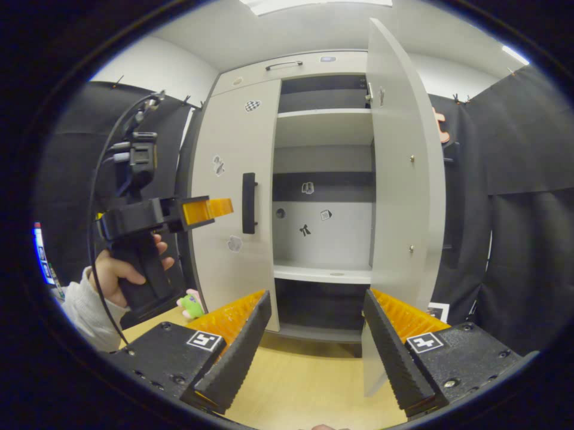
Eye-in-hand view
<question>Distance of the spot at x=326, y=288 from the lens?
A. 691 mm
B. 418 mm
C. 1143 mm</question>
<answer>A.</answer>
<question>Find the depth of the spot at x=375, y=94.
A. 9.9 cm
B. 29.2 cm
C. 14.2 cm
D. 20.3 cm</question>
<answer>B.</answer>
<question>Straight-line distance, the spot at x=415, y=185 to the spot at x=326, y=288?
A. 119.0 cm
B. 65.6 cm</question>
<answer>B.</answer>
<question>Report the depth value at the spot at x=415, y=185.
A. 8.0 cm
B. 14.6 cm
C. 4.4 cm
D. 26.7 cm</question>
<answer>B.</answer>
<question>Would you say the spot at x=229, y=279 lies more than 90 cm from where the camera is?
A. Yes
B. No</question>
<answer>B.</answer>
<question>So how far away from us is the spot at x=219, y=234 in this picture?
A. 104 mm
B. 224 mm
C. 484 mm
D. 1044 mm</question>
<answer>C.</answer>
